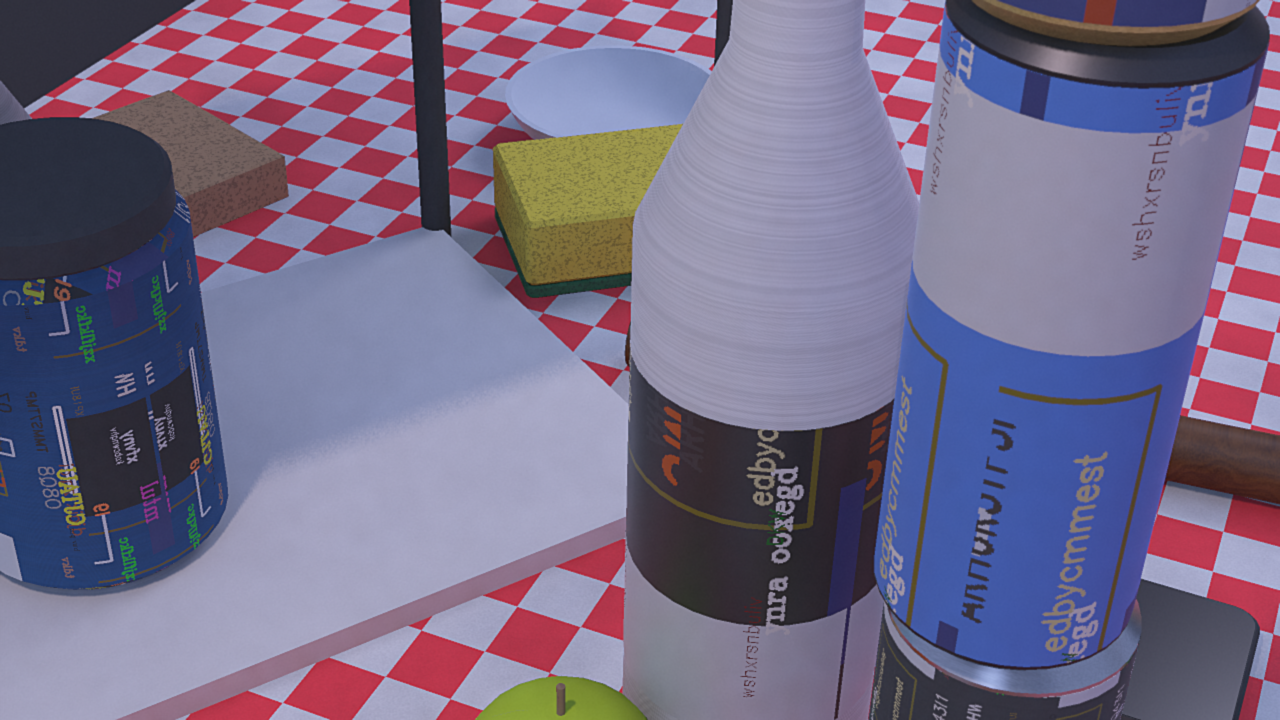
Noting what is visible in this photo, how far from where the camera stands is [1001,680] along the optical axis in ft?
1.179

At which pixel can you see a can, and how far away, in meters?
(1053,327), 0.307 meters

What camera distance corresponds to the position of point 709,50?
97.9 cm

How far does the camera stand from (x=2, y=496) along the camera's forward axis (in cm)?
57.7

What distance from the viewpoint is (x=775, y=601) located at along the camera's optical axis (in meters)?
0.485

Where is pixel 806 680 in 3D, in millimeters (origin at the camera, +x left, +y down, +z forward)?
(-46, 89, 505)

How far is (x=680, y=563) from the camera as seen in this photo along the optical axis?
1.601 feet

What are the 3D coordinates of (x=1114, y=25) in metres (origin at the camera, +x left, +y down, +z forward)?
(-0.072, -0.051, 0.275)

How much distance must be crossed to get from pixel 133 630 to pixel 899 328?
0.934ft

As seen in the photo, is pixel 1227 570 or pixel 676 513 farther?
pixel 1227 570

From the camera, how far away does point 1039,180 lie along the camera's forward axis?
0.293 m

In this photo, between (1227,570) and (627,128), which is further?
(627,128)

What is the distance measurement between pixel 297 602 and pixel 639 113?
38.6 centimetres

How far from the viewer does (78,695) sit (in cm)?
56.5

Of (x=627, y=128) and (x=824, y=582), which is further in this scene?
(x=627, y=128)

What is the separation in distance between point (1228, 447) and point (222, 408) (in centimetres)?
37.5

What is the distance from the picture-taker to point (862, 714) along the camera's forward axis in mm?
538

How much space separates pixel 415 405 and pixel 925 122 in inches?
13.74
